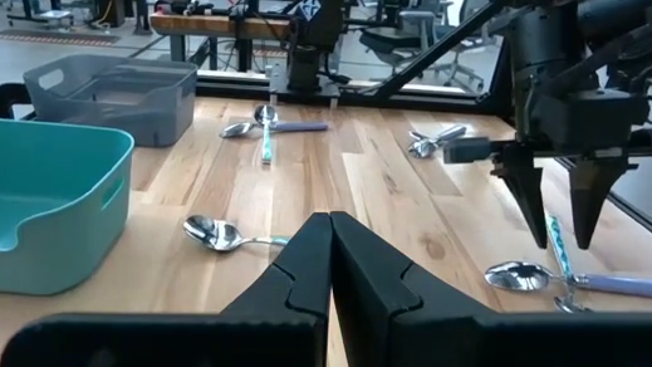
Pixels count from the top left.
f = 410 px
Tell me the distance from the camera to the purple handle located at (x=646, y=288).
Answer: 0.337 metres.
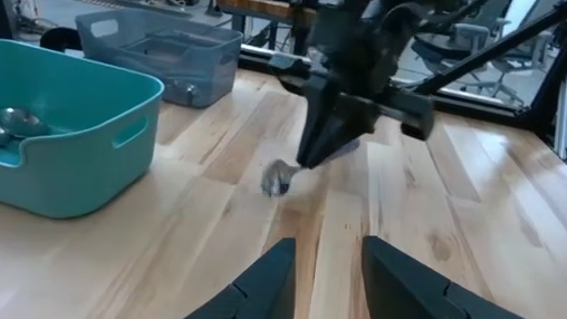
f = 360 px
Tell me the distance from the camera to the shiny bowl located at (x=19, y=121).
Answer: 0.350 metres.
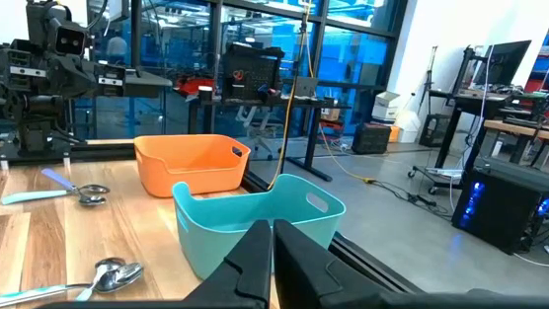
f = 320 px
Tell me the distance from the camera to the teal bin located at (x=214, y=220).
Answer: 0.460 metres.
